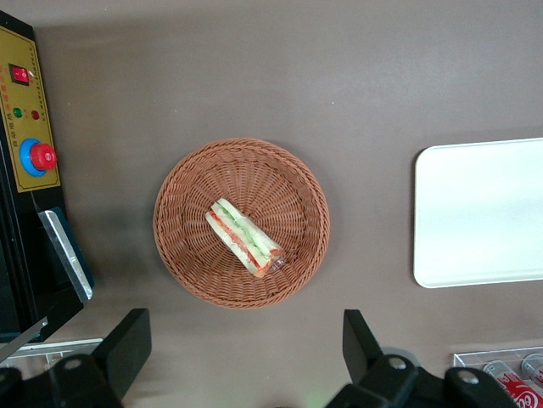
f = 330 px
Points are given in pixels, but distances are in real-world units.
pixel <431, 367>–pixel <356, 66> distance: 60 centimetres
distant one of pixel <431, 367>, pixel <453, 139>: Pixel <431, 367>
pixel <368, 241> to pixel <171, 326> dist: 42 centimetres
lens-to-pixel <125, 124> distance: 56 centimetres
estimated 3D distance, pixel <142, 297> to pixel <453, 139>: 64 centimetres
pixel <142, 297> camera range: 63 centimetres
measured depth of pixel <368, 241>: 61 centimetres
